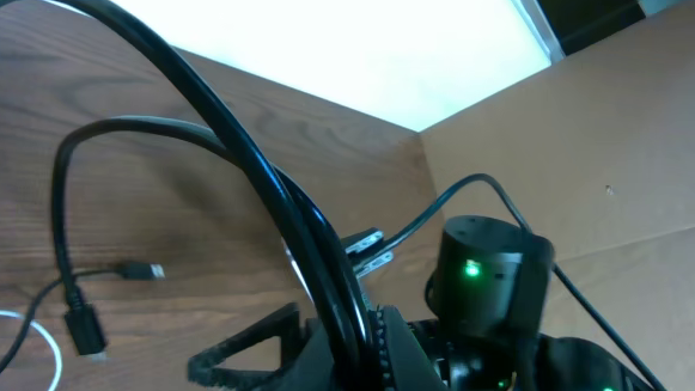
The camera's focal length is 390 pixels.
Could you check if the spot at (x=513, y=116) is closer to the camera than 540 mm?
No

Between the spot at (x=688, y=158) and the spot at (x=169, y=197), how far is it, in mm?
870 mm

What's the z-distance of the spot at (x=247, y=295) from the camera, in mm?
469 mm

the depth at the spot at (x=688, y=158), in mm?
688 mm

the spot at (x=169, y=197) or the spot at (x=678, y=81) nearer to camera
The spot at (x=169, y=197)

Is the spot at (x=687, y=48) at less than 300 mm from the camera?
No

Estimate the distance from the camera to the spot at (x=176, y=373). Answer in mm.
380 mm

